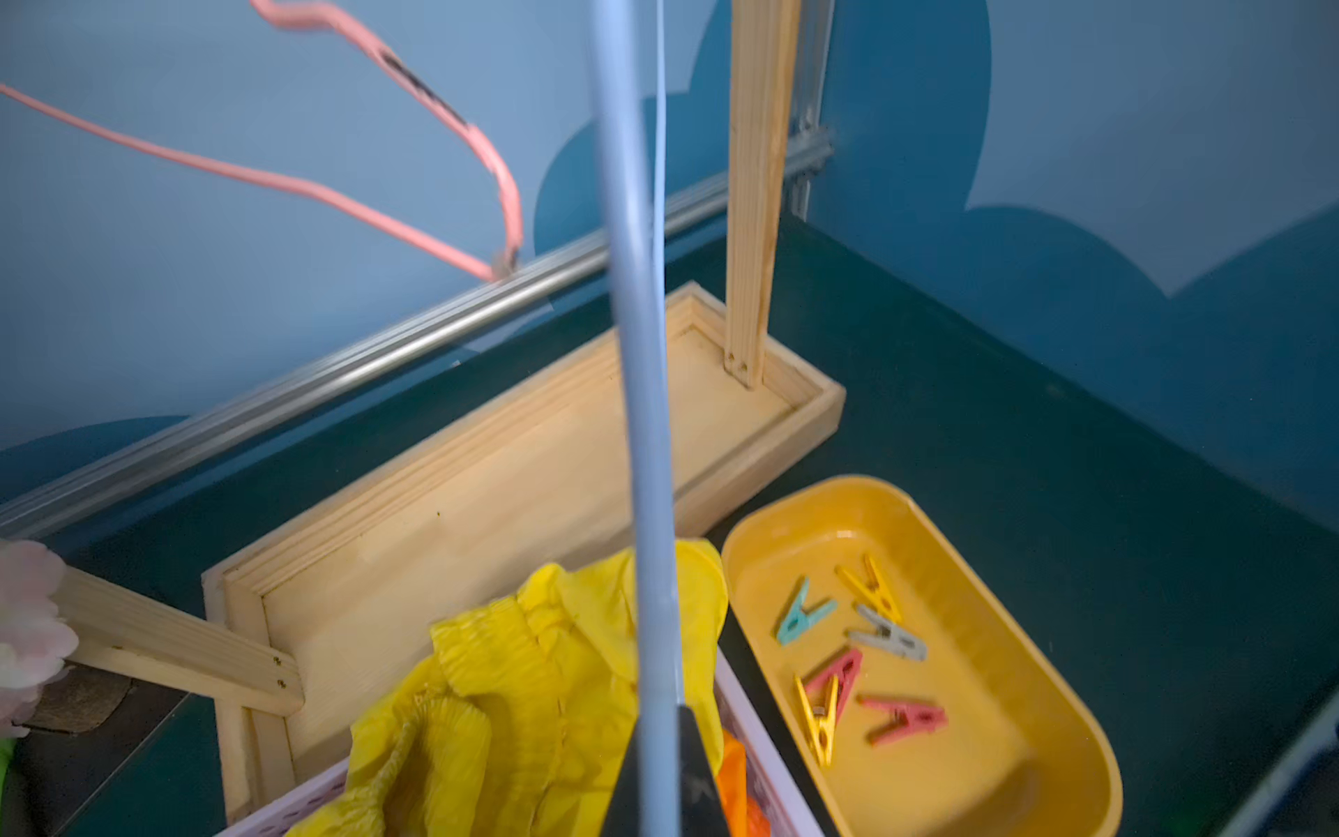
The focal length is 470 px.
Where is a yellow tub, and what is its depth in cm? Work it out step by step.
Location: (1015, 771)
Opposite edges: (797, 742), (1021, 630)
Apparent span = √((1021 - 797)² + (742 - 630)²) = 250 px
True span ≈ 16.4 cm
Distance from the camera = focal length × true span / apparent span = 470 × 16.4 / 250 = 30.8 cm
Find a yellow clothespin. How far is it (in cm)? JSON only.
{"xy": [872, 591], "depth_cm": 38.2}
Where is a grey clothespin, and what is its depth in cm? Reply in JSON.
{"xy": [890, 637], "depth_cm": 35.9}
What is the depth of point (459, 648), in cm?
24.8
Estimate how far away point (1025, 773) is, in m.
0.307
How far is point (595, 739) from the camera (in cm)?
23.8
